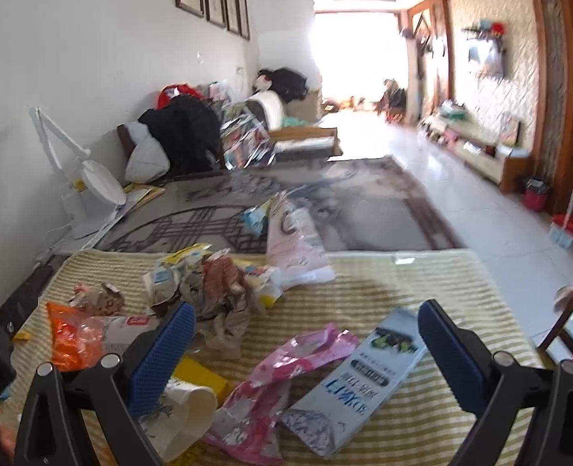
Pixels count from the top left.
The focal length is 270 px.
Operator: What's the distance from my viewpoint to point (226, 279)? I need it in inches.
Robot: 9.0 in
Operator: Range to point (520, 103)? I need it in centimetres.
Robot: 166.2 cm
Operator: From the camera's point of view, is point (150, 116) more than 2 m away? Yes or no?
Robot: No
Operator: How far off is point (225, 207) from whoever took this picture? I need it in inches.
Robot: 21.7 in
